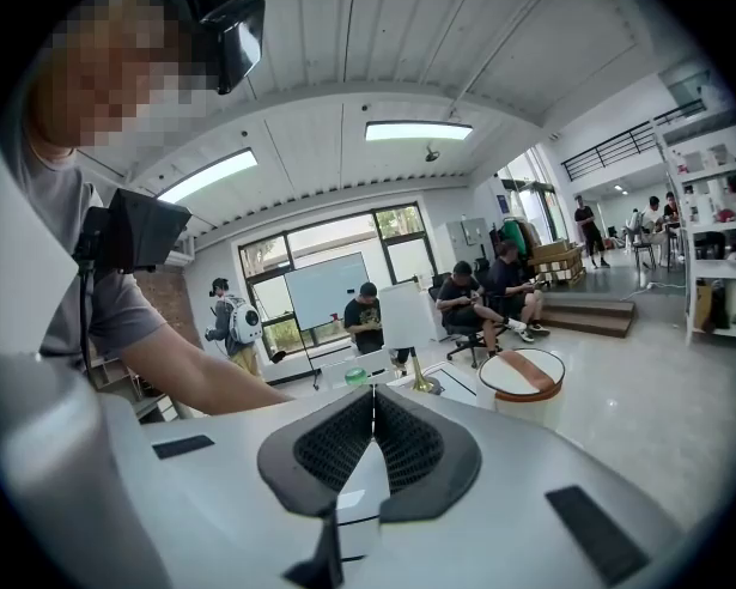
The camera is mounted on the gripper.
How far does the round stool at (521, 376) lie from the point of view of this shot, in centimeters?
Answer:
Approx. 22 cm.
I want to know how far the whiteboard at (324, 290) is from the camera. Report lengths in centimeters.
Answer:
Approx. 264 cm.
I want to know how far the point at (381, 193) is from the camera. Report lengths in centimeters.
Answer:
Approx. 296 cm.
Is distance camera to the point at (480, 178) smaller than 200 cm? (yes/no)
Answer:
No.
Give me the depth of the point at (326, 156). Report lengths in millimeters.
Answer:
Approx. 1932 mm.
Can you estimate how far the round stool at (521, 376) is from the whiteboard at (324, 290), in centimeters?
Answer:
Approx. 259 cm.
